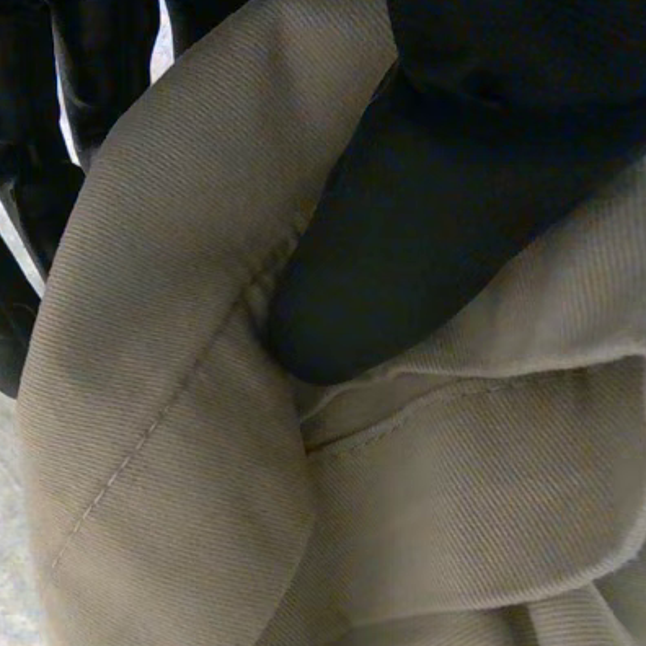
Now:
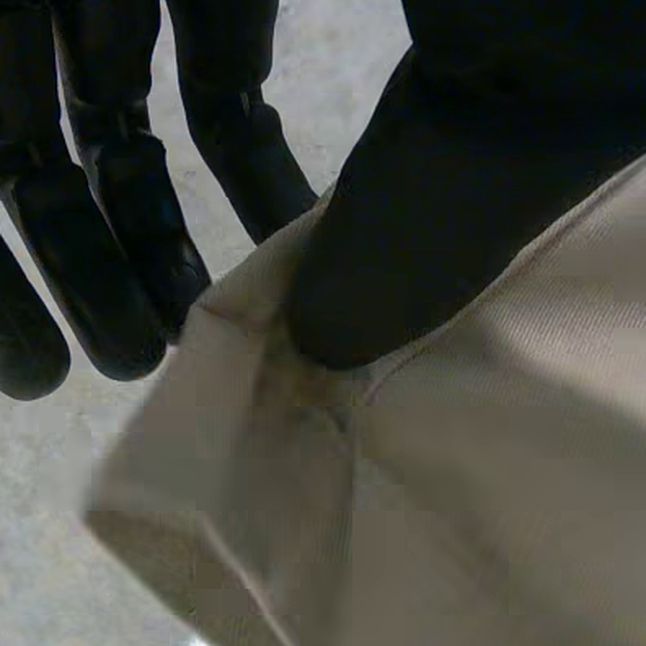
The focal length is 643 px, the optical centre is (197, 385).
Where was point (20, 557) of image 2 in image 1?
out of view
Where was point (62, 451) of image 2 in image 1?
out of view
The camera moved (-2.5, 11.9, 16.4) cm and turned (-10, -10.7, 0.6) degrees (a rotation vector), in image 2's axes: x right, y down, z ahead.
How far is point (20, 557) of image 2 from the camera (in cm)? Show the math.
Same point in image 1: out of view, so can't triangulate
Estimated depth ≈ 52.2 cm
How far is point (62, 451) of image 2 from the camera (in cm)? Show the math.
Same point in image 1: out of view, so can't triangulate
Estimated depth ≈ 53.3 cm
